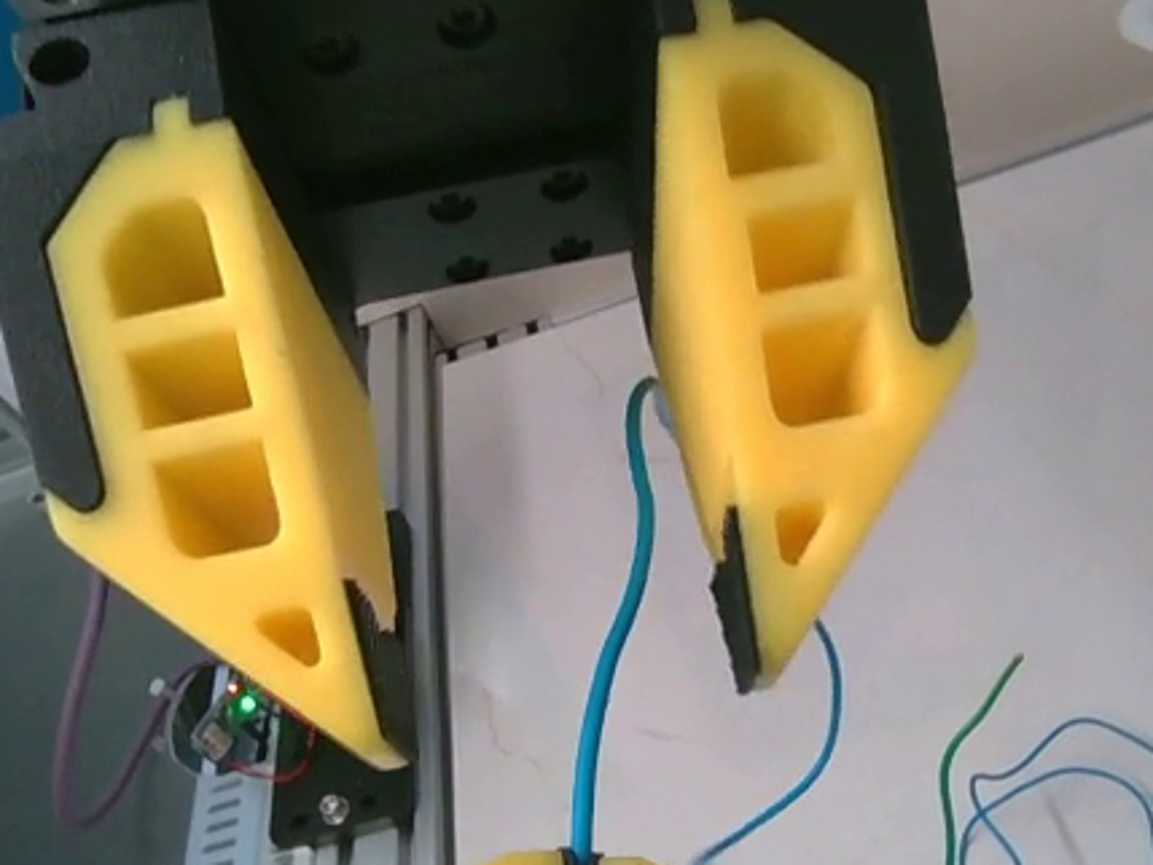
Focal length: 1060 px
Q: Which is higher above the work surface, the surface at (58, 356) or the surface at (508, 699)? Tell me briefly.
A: It's the surface at (58, 356).
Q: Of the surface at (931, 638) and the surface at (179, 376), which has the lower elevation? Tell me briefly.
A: It's the surface at (931, 638).
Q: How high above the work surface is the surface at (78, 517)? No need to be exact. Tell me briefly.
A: It's 13 inches up.
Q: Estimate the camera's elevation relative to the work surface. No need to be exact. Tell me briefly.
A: The camera is at 15 inches.
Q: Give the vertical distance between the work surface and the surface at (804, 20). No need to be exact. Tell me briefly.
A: It's 13 inches up.
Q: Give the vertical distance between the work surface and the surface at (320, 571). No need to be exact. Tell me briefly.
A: Its height is 13 inches.
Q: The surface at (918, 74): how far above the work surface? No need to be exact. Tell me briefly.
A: It's 13 inches up.
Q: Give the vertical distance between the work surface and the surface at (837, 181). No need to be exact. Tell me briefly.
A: Its height is 13 inches.
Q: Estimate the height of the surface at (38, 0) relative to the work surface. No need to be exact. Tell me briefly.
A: Its height is 14 inches.
